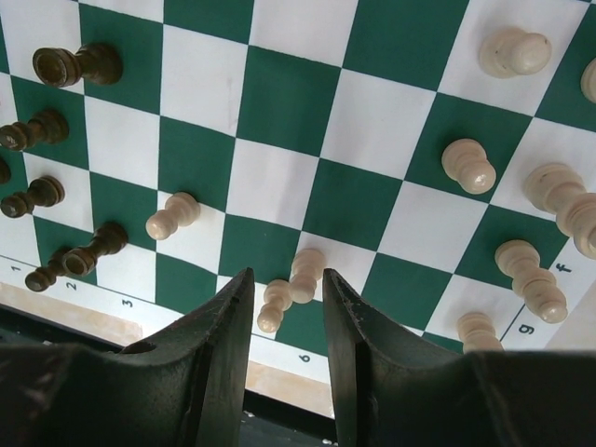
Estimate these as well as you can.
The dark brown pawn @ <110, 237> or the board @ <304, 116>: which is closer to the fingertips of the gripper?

the board

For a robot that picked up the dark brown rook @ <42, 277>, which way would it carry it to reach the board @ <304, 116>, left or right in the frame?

right

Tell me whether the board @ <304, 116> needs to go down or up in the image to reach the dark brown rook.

down

